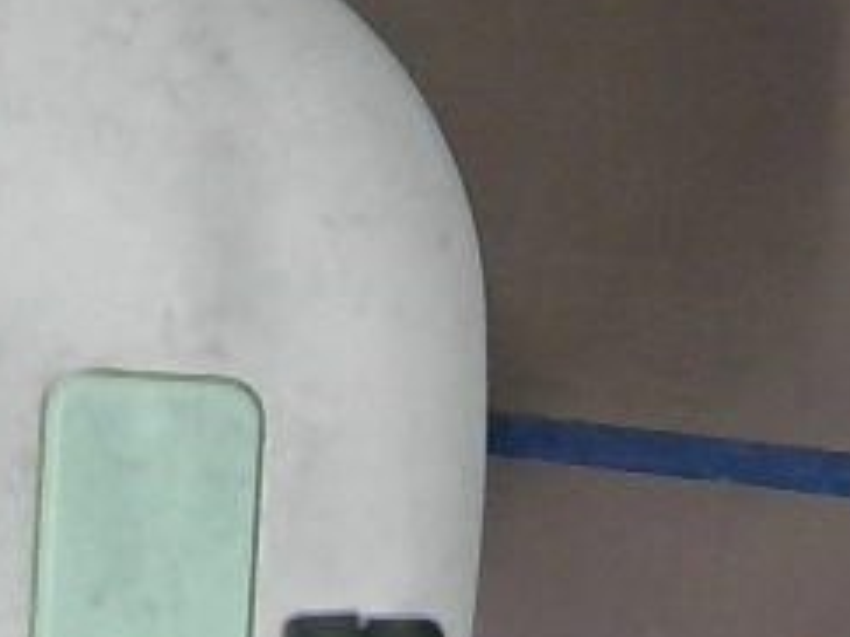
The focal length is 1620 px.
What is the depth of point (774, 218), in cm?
36.4
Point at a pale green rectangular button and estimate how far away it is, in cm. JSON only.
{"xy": [145, 565], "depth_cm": 18.8}
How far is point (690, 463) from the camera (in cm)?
36.6
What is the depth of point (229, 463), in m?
0.188
